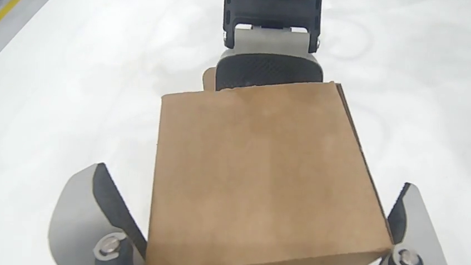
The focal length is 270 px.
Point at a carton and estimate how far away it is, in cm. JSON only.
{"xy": [263, 186], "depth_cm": 9.7}
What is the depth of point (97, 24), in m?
0.291
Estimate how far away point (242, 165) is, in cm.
10.3
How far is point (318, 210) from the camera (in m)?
0.091
